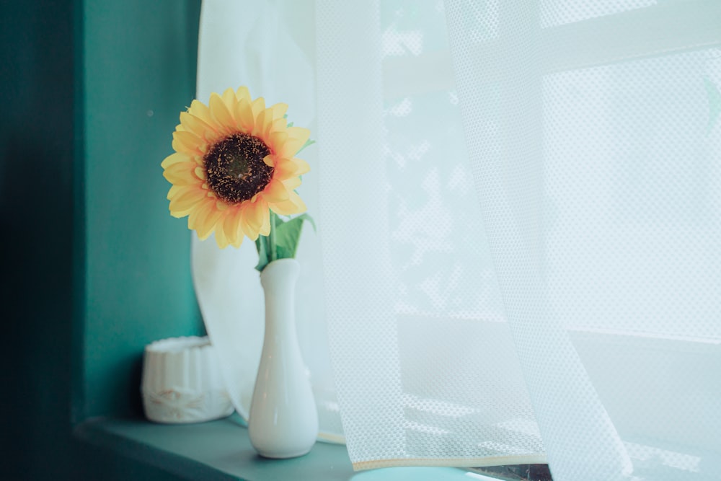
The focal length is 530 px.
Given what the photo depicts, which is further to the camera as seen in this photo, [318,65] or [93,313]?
[93,313]

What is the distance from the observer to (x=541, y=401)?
560 millimetres

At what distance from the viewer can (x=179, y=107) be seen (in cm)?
110

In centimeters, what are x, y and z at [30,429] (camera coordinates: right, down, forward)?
(-67, 38, 108)

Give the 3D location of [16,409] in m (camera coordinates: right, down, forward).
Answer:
(-0.71, 0.35, 1.10)

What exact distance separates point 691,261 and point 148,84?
38.4 inches

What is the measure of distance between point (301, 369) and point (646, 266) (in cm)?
47

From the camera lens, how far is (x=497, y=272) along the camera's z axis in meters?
0.59

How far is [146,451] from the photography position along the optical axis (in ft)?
2.84

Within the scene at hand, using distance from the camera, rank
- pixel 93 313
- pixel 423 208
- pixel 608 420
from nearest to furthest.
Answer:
pixel 608 420, pixel 423 208, pixel 93 313

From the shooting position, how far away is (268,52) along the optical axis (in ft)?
2.88

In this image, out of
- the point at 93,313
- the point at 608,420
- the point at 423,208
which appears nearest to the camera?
the point at 608,420

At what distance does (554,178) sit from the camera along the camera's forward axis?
0.58 metres

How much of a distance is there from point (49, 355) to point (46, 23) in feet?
2.13

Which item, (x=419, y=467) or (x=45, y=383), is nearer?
(x=419, y=467)

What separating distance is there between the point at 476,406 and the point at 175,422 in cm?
58

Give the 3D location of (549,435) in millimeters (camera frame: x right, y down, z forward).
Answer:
(199, 205, 560)

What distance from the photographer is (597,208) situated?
570mm

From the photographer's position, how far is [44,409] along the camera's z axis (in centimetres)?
105

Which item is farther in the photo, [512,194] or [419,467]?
[419,467]

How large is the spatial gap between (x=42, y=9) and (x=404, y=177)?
0.85 meters

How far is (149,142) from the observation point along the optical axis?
105 cm

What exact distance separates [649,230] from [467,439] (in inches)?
13.0
